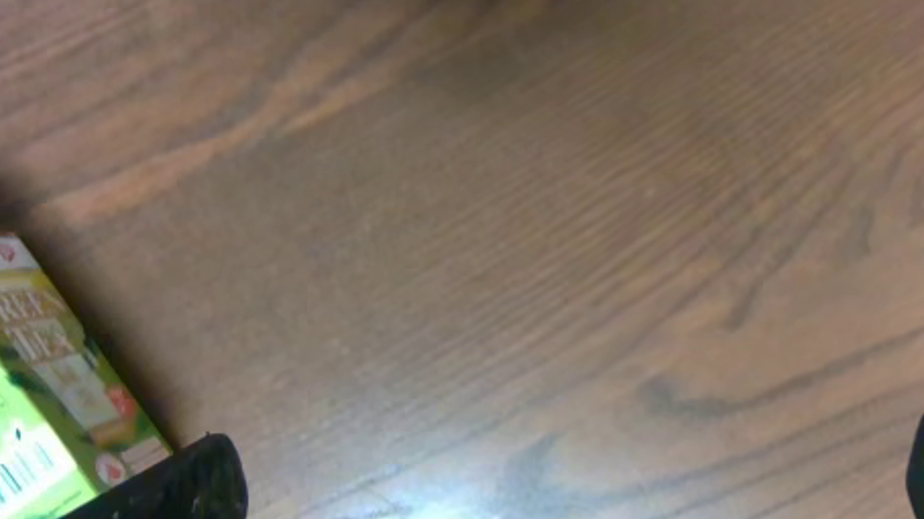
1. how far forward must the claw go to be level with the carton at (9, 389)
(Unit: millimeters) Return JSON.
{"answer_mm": 118}
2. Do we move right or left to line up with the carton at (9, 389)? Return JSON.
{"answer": "left"}
